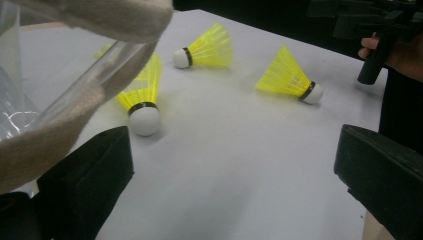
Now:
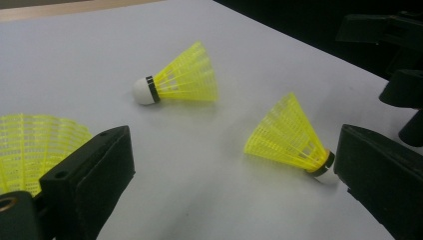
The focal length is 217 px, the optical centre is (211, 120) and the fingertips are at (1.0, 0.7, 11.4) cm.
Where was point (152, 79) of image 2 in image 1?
[187, 48]
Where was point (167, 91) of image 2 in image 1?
[198, 56]
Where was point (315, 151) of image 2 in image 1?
[302, 79]
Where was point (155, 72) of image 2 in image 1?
[188, 45]
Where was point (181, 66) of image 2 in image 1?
[207, 37]
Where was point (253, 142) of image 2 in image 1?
[261, 81]
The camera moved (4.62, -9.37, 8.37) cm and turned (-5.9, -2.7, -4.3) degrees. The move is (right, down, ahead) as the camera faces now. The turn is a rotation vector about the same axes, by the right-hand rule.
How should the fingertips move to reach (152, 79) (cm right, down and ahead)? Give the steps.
In image 1: (187, 48)
Lens distortion: small
Corrected for the turn = (187, 48) rotated by (5.9, 2.7, 4.3) degrees = (203, 21)
Parallax in y = 21 - 79 = -58 px
Pixels from centre = 21 - 120 = -99 px
Depth = (focal length · move down - pixels from centre · move ahead) / parallax = (217 · (-9.37) - (-99) · 8.37) / (-58) = (-2033.29 - (-828.63)) / (-58) = -1204.66 / (-58) = 20.8 cm
Right of the camera = (x - centre x) · depth / focal length = (152 - 211) · 20.8 / 217 = -5.7 cm
Down from the camera = (y - centre y) · depth / focal length = (79 - 120) · 20.8 / 217 = -3.9 cm
From the fingertips = (right, down, depth) - fingertips = (-5.7, -3.9, 20.8) - (1.0, 0.7, 11.4) = (-6.7, -4.6, 9.4) cm
Would closing now pinch that exact spot? no
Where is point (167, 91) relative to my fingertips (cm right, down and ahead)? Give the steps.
In image 1: (198, 56)
Lens distortion: small
Corrected for the turn = (198, 56) rotated by (5.9, 2.7, 4.3) degrees = (214, 31)
Parallax in y = 31 - 91 = -60 px
Pixels from centre = 31 - 120 = -89 px
Depth = (focal length · move down - pixels from centre · move ahead) / parallax = (217 · (-9.37) - (-89) · 8.37) / (-60) = (-2033.29 - (-744.93)) / (-60) = -1288.36 / (-60) = 21.5 cm
Right of the camera = (x - centre x) · depth / focal length = (167 - 211) · 21.5 / 217 = -4.4 cm
Down from the camera = (y - centre y) · depth / focal length = (91 - 120) · 21.5 / 217 = -2.9 cm
From the fingertips = (right, down, depth) - fingertips = (-4.4, -2.9, 21.5) - (1.0, 0.7, 11.4) = (-5.4, -3.6, 10.1) cm
Would closing now pinch that exact spot? no
